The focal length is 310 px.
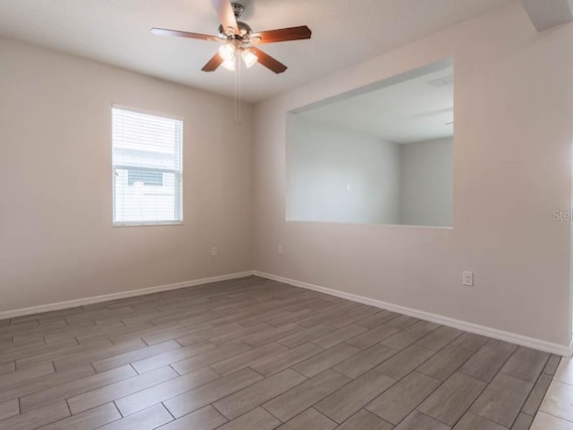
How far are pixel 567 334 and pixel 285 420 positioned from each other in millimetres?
2107

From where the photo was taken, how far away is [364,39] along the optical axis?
2.93 metres

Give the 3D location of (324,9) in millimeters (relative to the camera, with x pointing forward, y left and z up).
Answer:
(2505, -308, 1647)

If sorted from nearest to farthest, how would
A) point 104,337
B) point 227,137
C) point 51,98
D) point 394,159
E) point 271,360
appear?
point 271,360, point 104,337, point 51,98, point 227,137, point 394,159

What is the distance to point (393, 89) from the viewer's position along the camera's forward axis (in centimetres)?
412

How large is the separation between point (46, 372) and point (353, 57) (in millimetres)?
3705

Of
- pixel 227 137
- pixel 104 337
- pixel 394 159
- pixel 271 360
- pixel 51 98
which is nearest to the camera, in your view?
pixel 271 360

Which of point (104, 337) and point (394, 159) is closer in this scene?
point (104, 337)

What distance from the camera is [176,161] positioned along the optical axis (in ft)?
13.7

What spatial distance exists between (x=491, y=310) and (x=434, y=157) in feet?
18.3

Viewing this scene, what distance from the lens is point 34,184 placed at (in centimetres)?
312

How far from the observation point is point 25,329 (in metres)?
2.71

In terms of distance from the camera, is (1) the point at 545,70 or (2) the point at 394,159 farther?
(2) the point at 394,159

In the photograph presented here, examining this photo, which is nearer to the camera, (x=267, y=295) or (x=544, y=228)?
(x=544, y=228)

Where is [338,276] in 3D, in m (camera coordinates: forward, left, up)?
(3.73, -0.63, -0.73)

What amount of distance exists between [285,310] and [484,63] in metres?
2.83

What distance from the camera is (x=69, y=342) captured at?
245 cm

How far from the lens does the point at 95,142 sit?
11.4 feet

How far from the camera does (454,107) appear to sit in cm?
275

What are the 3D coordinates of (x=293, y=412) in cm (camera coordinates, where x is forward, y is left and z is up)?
(159, -4, -100)

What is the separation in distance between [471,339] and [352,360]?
1.06 metres

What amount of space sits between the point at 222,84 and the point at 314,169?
2392 mm

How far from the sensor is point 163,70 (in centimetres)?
367
